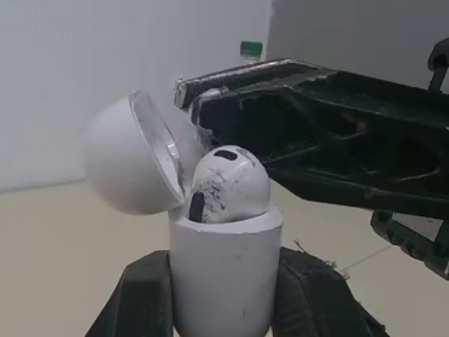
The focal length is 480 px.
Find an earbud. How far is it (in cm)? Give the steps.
Position in the image: (232, 184)
Edges: (191, 184), (269, 184)
Size in pixels = 269 - 191 = 78 px
Real size ~ 1.3 cm
Distance = focal length * real size / size in pixels = 480 * 1.3 / 78 = 8.0 cm
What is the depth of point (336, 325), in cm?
6.8
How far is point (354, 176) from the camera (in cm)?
9.6
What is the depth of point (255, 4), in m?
0.879
